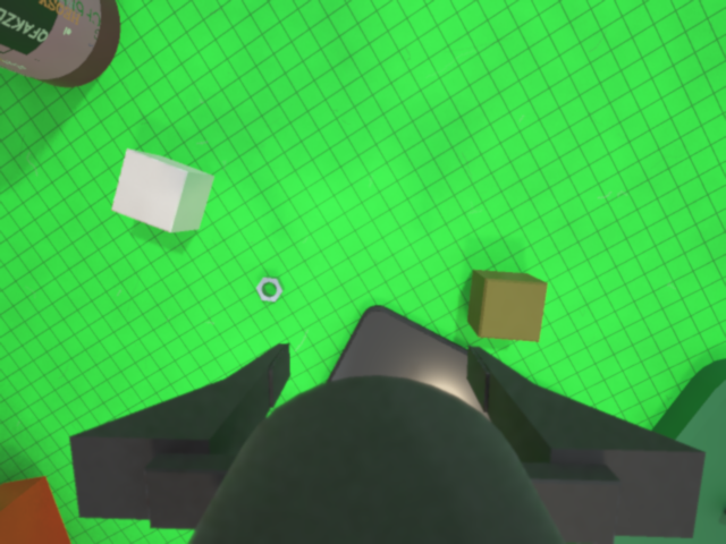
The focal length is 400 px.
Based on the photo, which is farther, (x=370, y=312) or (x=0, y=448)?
(x=0, y=448)

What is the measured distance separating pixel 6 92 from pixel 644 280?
0.364m

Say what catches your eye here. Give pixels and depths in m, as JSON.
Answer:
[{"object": "nut", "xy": [263, 290], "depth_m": 0.224}, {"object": "block", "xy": [506, 305], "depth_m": 0.191}, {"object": "cube", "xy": [161, 192], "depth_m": 0.191}]

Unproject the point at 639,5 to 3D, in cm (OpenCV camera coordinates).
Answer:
(13.5, -13.0, 19.3)

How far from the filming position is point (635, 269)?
0.702 ft

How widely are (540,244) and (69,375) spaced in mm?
289

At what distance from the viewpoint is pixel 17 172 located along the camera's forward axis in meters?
0.225

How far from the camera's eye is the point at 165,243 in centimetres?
22.7

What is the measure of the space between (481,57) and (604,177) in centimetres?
8.9

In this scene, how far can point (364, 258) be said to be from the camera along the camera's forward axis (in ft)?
0.727

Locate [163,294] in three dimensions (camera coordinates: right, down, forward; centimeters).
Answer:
(-11.6, 1.3, 23.2)

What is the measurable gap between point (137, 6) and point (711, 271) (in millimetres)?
334

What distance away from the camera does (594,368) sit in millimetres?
224

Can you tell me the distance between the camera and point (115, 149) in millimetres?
220

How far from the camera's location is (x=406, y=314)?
0.740 feet

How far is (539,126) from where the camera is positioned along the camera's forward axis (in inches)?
8.07

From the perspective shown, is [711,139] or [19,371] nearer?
[711,139]

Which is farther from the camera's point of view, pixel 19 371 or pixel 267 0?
pixel 19 371
